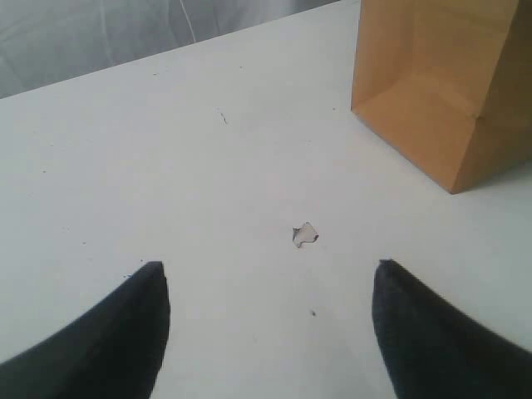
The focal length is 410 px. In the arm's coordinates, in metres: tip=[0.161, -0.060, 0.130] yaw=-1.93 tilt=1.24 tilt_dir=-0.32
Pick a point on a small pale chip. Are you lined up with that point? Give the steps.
Small pale chip: pixel (305, 235)
Where the gripper would land if lowered straight down: below the image
Gap right in the image ~ 0.012 m
Gap up in the image ~ 0.151 m
Image right, in the arm's axes = (cos(yaw), sin(yaw)) = (cos(-1.93), sin(-1.93)) = (-0.352, -0.936)
Image up, in the arm's axes = (-sin(yaw), cos(yaw)) = (0.936, -0.352)
Move = gap right * image right + gap up * image up = 0.012 * (-0.352, -0.936) + 0.151 * (0.936, -0.352) = (0.137, -0.064) m
Goal = tip + move = (0.161, -0.060) + (0.137, -0.064) = (0.298, -0.124) m
Distance to move = sqrt(0.137**2 + (-0.064)**2) = 0.151 m
Lined up (within 0.02 m)? 0.151 >= 0.02, so no
